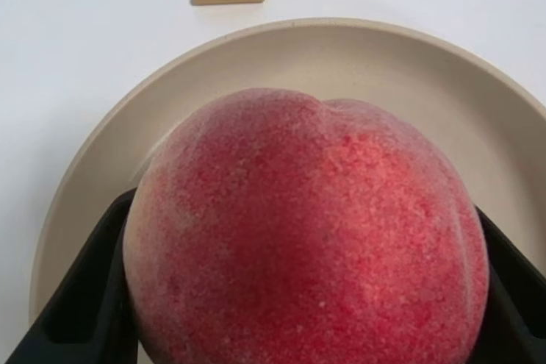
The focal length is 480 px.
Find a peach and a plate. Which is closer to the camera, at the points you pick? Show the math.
Peach: pixel (305, 249), depth ~ 6.7 cm
Plate: pixel (380, 64), depth ~ 20.0 cm
Comparison: 6.7 < 20.0
Answer: peach
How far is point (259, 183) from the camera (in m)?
0.071
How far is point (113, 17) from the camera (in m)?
0.255
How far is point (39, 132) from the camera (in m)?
0.245
